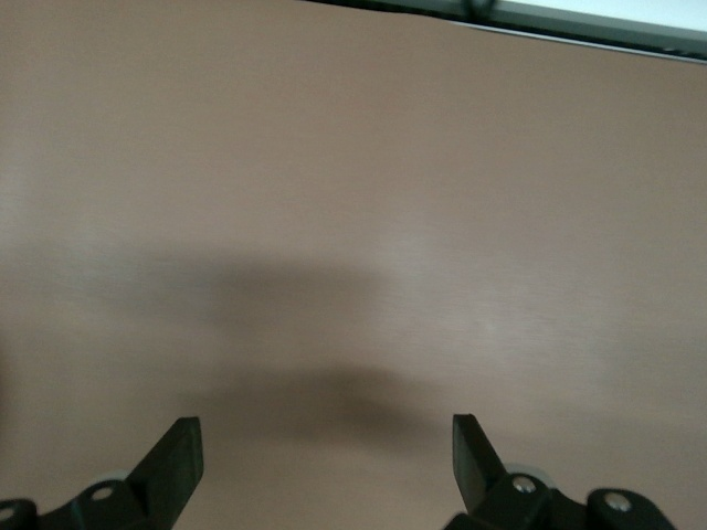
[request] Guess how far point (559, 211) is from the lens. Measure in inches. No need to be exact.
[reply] 9 inches
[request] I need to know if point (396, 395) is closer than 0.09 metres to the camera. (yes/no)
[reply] no
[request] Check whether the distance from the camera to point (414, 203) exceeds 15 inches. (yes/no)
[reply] no
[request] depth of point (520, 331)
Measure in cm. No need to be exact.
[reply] 22 centimetres
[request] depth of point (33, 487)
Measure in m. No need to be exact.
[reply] 0.22 metres
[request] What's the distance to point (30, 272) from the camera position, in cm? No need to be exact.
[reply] 23 centimetres
